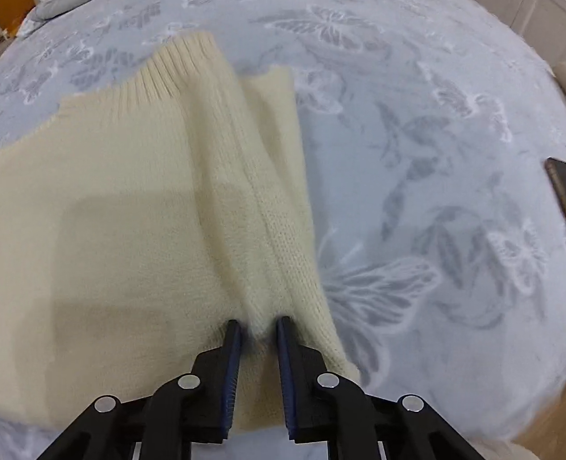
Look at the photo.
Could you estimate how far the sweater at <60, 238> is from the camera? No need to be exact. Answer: About 14 cm from the camera.
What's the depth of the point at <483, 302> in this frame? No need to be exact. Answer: Looks like 13 cm.
